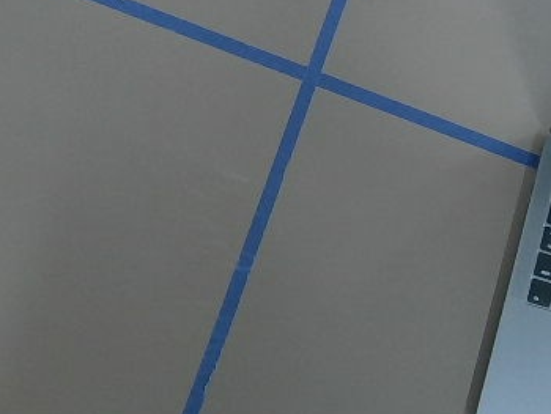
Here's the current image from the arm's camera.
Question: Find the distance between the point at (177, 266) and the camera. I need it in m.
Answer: About 0.486 m.

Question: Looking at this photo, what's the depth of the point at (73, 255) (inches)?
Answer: About 18.9 in.

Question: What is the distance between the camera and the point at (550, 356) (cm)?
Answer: About 49.9 cm.

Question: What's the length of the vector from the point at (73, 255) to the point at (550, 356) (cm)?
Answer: About 32.7 cm.

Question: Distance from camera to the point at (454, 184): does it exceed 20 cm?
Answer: Yep.

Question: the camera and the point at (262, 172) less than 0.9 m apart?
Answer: Yep.

